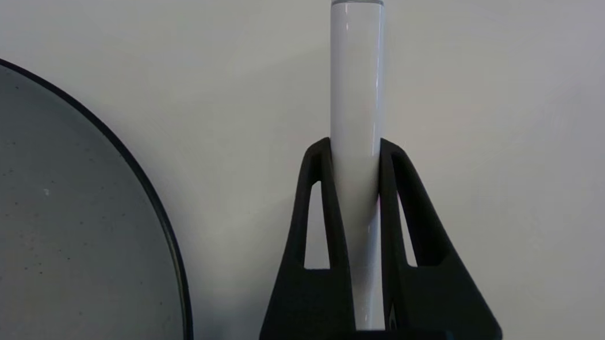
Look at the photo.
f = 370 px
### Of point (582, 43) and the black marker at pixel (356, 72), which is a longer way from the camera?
That's point (582, 43).

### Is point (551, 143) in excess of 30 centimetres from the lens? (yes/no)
no

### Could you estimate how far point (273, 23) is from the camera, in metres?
Roughly 0.187 metres from the viewpoint.

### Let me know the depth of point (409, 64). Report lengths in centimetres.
It's roughly 18.7 centimetres from the lens.

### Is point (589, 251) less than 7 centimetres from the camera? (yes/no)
no

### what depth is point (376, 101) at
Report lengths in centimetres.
Maybe 11.1 centimetres.

